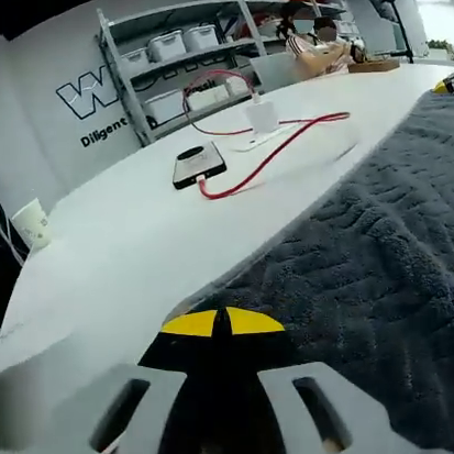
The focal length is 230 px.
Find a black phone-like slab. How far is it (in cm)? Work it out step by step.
Pixel: (198, 165)
Endpoints: (173, 174), (220, 154)
Size in pixels = sqrt((220 - 173)^2 + (174 - 154)^2) = 51 px
Actual size ≈ 7.8 cm
Distance from the camera = focal length * actual size / size in pixels = 230 * 7.8 / 51 = 35.2 cm
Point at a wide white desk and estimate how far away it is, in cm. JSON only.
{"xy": [136, 241], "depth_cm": 23.9}
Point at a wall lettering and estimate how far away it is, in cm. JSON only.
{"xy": [98, 109], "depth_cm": 204.6}
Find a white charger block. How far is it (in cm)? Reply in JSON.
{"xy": [263, 118], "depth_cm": 39.1}
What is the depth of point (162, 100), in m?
2.013
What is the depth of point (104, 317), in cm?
15.2
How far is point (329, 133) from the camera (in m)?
0.301
